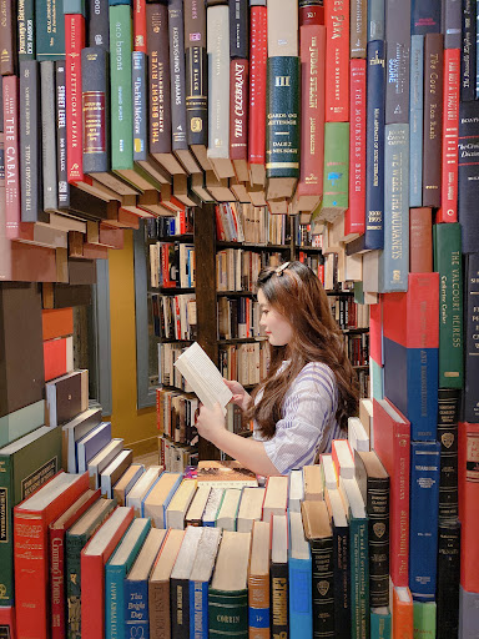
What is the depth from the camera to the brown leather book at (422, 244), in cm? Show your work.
Edge pixels: (420, 207), (421, 273)
Actual size across the line of sight ≈ 10.5 cm
Apparent size = √((421 − 420)² + (273 − 207)²) = 66 px
Focal length ≈ 500 px
Distance from the camera = focal length × actual size ÷ apparent size = 500 × 10.5 ÷ 66 = 79.5 cm
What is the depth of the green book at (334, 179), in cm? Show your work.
Edge pixels: (342, 122), (330, 223)
Actual size across the line of sight ≈ 16.6 cm
Apparent size = √((342 − 330)² + (223 − 122)²) = 102 px
Distance from the camera = focal length × actual size ÷ apparent size = 500 × 16.6 ÷ 102 = 81.4 cm
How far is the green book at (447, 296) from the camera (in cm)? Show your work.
Edge pixels: (446, 223), (452, 389)
Actual size across the line of sight ≈ 26.1 cm
Apparent size = √((452 − 446)² + (389 − 223)²) = 166 px
Distance from the camera = focal length × actual size ÷ apparent size = 500 × 26.1 ÷ 166 = 78.6 cm
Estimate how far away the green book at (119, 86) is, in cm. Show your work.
Edge pixels: (120, 0), (122, 171)
Actual size across the line of sight ≈ 28.7 cm
Apparent size = √((122 − 120)² + (171 − 0)²) = 171 px
Distance from the camera = focal length × actual size ÷ apparent size = 500 × 28.7 ÷ 171 = 83.9 cm
